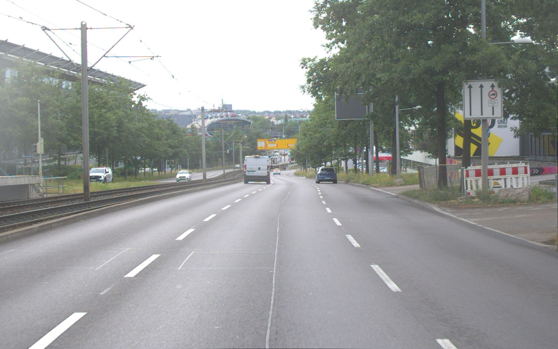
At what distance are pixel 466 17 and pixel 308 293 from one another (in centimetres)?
3008

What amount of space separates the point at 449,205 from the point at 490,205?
1639mm

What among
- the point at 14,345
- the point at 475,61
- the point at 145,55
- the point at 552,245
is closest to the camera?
the point at 14,345

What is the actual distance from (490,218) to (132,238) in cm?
1079

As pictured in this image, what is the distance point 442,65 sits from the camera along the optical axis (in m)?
32.1

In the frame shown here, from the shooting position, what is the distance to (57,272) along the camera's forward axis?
13259mm

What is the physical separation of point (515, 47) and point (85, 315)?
25.0m

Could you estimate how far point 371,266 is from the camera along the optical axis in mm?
14228

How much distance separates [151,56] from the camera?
4148 centimetres

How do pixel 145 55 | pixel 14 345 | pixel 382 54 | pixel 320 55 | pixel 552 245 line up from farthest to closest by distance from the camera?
pixel 320 55 > pixel 145 55 > pixel 382 54 > pixel 552 245 > pixel 14 345

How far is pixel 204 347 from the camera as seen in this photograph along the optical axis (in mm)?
7973

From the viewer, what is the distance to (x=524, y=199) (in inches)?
1185

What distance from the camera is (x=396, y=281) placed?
12.5m

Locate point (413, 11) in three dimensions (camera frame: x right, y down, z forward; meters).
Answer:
(4.76, -5.53, 34.73)

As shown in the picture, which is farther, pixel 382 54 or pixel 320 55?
pixel 320 55

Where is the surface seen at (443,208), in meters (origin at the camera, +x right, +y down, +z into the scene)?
(5.17, 1.16, 30.96)

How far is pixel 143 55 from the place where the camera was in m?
41.6

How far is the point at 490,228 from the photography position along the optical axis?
74.0 ft

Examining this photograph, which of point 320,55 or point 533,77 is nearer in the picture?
point 533,77

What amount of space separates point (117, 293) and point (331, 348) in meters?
3.72

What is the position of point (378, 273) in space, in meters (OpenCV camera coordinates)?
(1.36, 1.38, 13.44)

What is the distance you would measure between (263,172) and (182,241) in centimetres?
6064

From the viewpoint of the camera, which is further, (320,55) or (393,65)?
(320,55)
